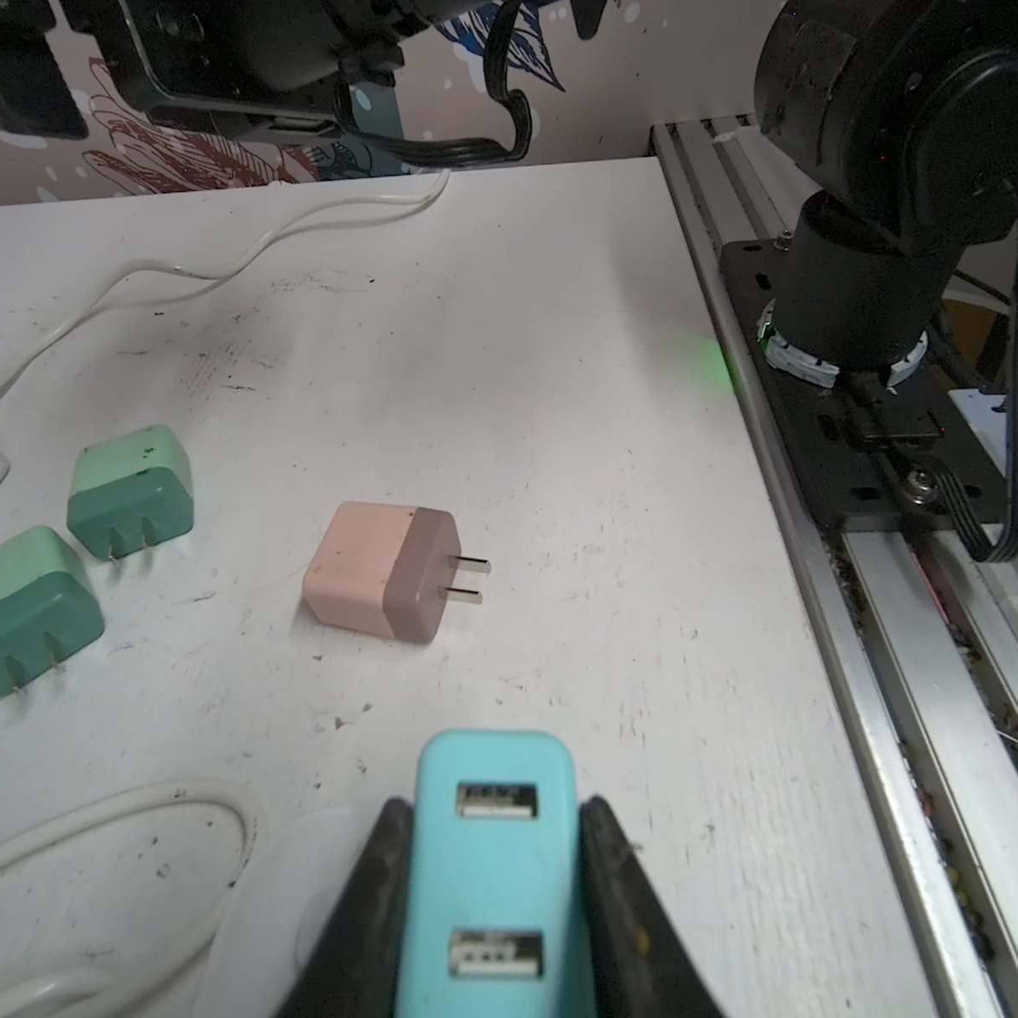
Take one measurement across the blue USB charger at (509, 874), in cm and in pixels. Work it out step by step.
Actual size ≈ 2.3 cm
Edges: (410, 874), (578, 874)
Size in pixels = 578 - 410 = 168 px
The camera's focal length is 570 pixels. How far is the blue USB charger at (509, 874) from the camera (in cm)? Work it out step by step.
Distance from the camera = focal length · actual size / size in pixels = 570 · 2.3 / 168 = 7.8 cm
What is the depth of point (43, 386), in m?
0.33
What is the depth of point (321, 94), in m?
0.21
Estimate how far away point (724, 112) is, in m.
0.49
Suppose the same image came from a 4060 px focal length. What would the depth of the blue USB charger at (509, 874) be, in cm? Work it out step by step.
Distance from the camera = focal length · actual size / size in pixels = 4060 · 2.3 / 168 = 55.6 cm
